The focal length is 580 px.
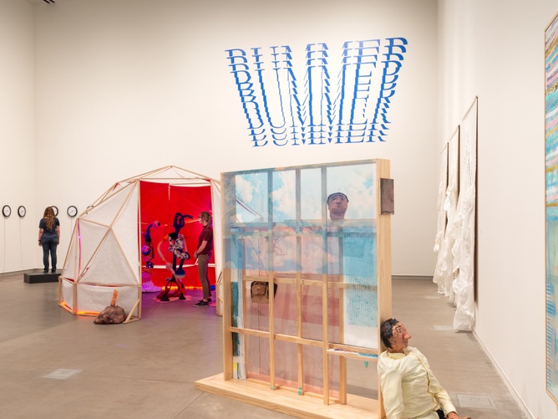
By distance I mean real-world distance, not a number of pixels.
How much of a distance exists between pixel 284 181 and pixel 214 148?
7.79 metres

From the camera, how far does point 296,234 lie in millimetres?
3452

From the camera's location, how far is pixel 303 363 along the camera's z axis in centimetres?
348

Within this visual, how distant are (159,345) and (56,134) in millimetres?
8351

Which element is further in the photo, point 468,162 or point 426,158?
point 426,158

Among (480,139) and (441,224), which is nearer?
(480,139)

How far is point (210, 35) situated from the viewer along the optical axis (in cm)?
1123

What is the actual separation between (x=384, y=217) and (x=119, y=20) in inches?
402

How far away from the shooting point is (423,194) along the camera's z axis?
33.4 ft

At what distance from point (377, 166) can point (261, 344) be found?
1.39 meters

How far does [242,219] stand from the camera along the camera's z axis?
147 inches

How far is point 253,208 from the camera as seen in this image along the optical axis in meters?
3.65

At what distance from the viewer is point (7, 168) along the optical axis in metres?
11.4

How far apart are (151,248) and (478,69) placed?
5.57 meters

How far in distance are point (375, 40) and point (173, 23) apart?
157 inches

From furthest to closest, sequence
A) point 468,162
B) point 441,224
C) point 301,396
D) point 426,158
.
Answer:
point 426,158 → point 441,224 → point 468,162 → point 301,396

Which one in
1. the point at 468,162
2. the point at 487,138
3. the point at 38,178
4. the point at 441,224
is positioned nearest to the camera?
the point at 487,138

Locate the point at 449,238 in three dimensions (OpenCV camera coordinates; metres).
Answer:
(1.92, 0.33, 6.55)

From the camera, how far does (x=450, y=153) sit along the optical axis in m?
7.39

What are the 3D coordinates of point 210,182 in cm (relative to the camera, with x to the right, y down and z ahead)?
(-93, -36, 790)

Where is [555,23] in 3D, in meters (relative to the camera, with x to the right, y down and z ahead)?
(1.25, -0.84, 2.67)

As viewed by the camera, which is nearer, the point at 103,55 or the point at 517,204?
the point at 517,204

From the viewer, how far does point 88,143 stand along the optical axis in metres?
11.9
